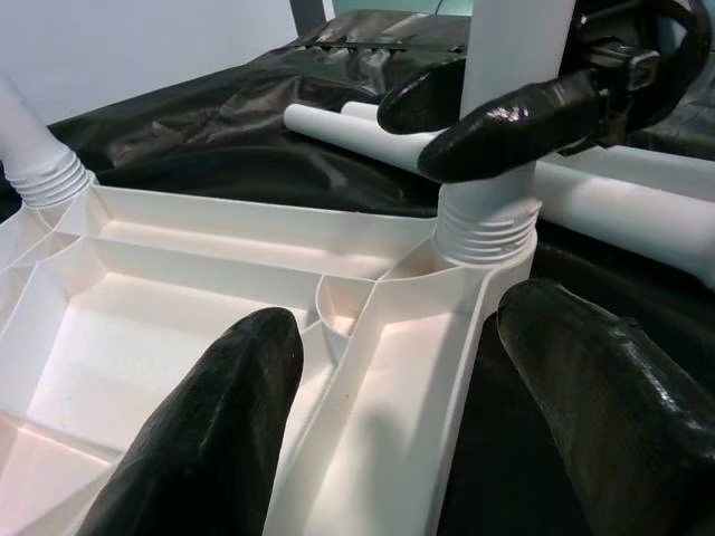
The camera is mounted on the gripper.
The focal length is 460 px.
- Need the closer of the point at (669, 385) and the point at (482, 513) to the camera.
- the point at (669, 385)
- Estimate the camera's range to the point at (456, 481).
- 167 mm
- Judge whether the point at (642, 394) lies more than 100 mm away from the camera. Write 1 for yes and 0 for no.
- 0
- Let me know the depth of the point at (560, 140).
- 150 mm
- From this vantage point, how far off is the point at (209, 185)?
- 331 mm
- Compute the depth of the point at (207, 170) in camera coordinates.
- 346 mm
